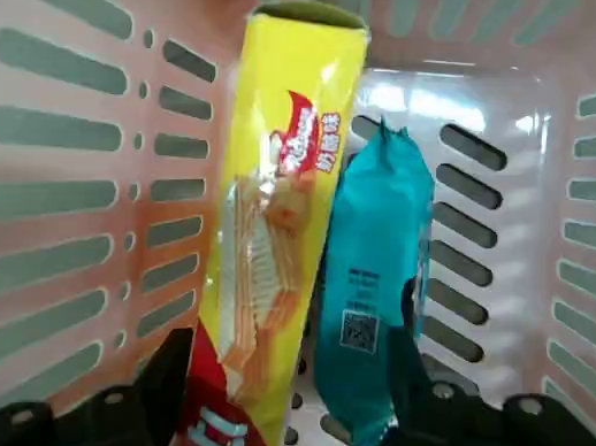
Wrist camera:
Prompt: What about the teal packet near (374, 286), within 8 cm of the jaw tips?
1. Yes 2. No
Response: 1. Yes

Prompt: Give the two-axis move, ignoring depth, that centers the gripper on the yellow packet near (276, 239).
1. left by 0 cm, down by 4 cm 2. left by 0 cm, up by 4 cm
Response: 2. left by 0 cm, up by 4 cm

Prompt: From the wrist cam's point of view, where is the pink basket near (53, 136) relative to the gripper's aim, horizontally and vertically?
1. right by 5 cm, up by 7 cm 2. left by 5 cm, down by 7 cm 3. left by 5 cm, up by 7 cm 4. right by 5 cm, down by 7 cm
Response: 3. left by 5 cm, up by 7 cm

